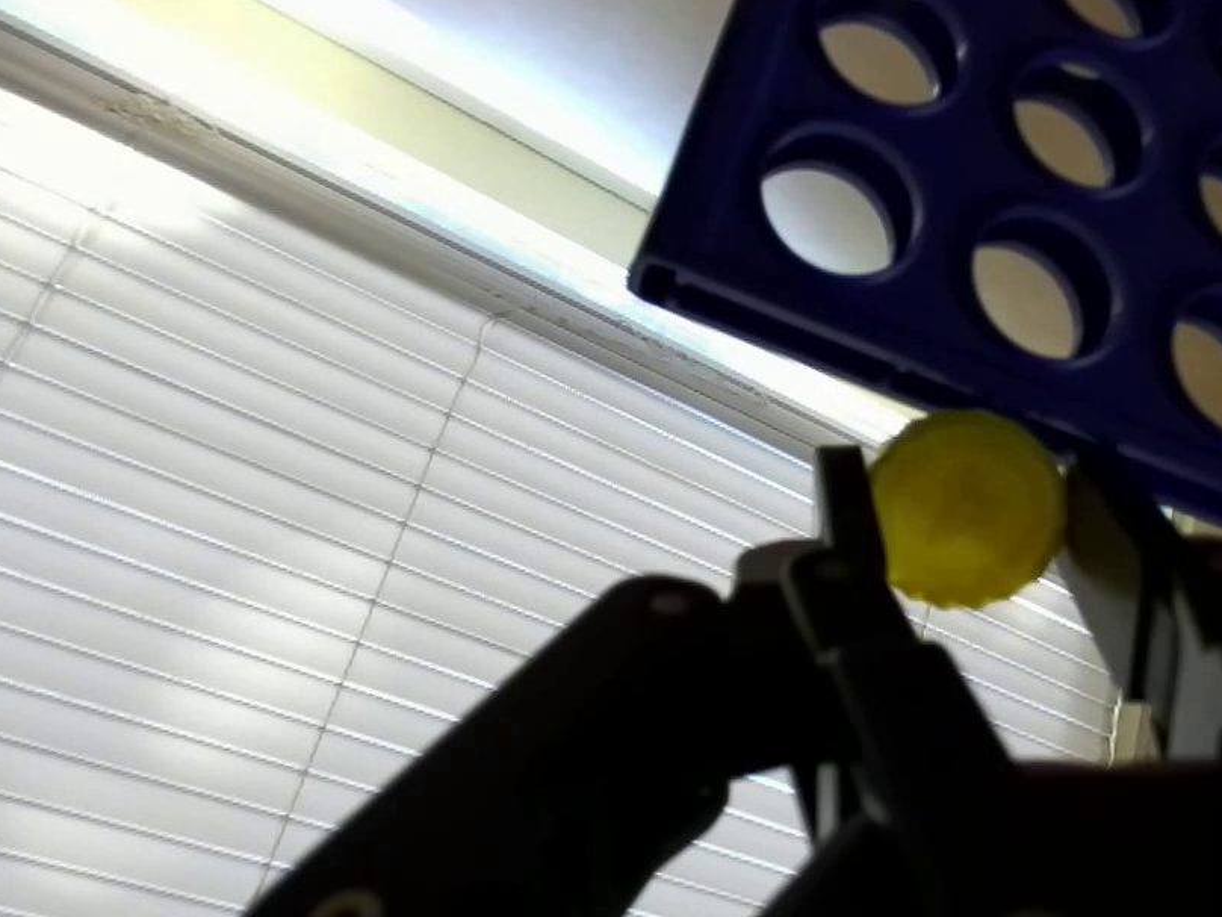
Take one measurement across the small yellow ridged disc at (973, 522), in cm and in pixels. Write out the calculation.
Real size ≈ 2.7 cm
Endpoints: (951, 411), (990, 603)
Size in the image = √((990 - 951)² + (603 - 411)²) = 196 px
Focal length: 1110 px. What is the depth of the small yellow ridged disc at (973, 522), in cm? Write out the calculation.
Distance = focal length × real size / size in the image = 1110 × 2.7 / 196 = 15.3 cm
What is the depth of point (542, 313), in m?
0.632
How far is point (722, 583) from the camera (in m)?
0.655
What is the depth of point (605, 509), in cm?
63.0
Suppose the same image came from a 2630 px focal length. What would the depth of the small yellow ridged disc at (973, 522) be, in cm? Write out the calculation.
Distance = focal length × real size / size in the image = 2630 × 2.7 / 196 = 36.2 cm
